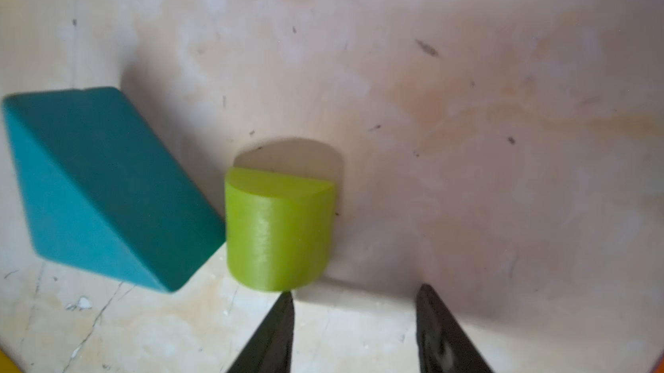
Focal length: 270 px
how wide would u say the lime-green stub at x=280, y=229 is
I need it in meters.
Close to 0.033 m.
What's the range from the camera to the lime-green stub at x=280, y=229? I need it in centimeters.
Looks like 7.7 cm.
